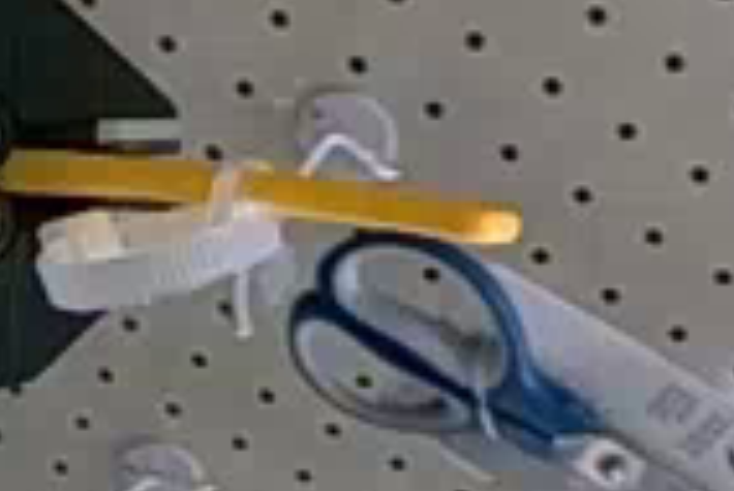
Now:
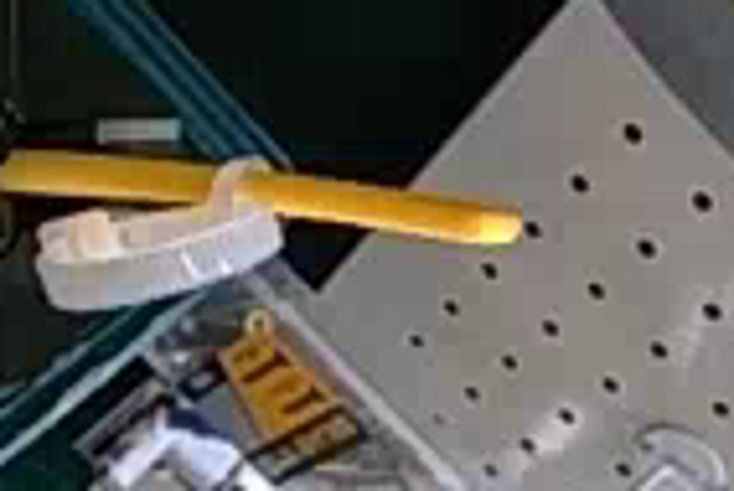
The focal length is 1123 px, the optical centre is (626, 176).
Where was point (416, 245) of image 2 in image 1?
out of view
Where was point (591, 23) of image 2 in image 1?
out of view
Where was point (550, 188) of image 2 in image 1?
out of view
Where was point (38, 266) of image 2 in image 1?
on the gripper
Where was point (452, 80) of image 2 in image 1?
out of view
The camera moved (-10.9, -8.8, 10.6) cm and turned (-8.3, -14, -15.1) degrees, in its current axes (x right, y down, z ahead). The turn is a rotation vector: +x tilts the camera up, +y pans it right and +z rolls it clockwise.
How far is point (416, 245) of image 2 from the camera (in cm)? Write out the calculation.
Same point in image 1: out of view, so can't triangulate
Depth by eye ≈ 40.0 cm
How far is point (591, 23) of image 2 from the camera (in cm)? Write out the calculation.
Same point in image 1: out of view, so can't triangulate
Depth by eye ≈ 32.0 cm
